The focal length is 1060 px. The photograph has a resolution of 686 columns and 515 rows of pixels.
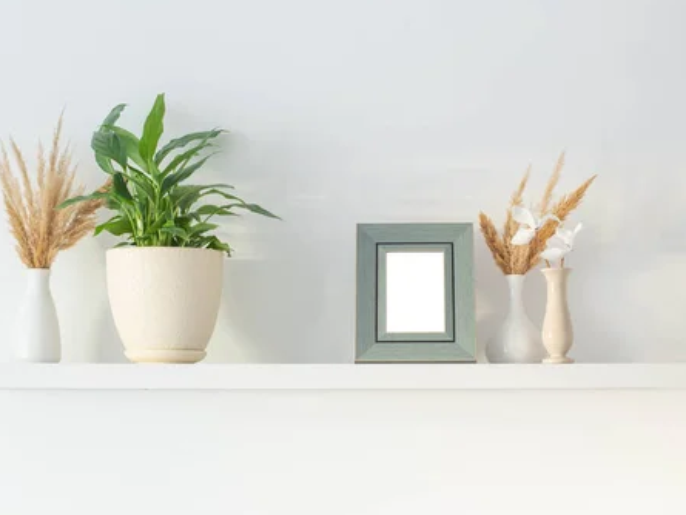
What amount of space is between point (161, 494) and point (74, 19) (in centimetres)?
80

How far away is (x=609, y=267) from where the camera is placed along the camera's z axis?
1.72 meters

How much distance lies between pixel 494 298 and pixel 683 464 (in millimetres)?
402

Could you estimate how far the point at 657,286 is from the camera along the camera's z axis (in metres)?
1.71

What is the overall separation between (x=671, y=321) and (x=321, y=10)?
0.78 meters

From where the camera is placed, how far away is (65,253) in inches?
68.9

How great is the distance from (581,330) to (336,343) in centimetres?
40

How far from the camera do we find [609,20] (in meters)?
1.76

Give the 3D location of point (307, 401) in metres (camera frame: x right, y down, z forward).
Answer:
(-0.06, 0.23, 1.71)

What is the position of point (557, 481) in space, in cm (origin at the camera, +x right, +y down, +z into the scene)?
(34, 36, 168)

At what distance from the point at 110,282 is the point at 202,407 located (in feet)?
0.86

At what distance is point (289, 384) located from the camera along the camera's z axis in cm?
151

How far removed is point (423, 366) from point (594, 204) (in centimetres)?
44

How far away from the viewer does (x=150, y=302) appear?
1563 millimetres

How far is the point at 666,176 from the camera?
1.73m

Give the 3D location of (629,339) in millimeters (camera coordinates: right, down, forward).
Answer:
(466, 134, 1703)

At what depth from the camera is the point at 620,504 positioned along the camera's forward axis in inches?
65.7

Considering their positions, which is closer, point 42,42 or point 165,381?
point 165,381

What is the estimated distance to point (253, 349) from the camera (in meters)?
1.72
